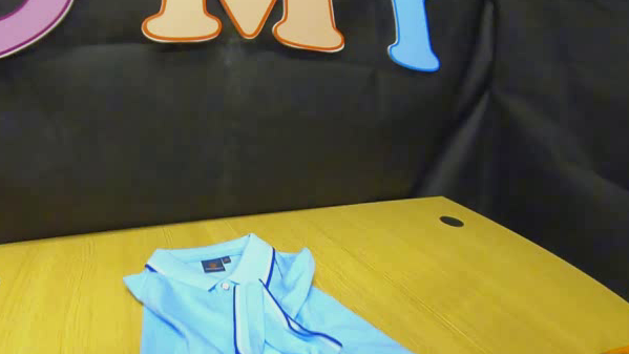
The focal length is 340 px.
distance the surface at 326,68 to the surface at 142,211: 407 millimetres
the surface at 168,5 range from camera: 401 millimetres
closest to lens, the surface at 348,41 or the surface at 32,350: the surface at 32,350
further back: the surface at 495,138 or the surface at 142,211: the surface at 495,138
front-most of the surface at 210,8, the surface at 326,68: the surface at 210,8
Euclidean the surface at 32,350–the surface at 348,41: 672 millimetres
the surface at 495,138 distance from the surface at 210,8: 766 millimetres
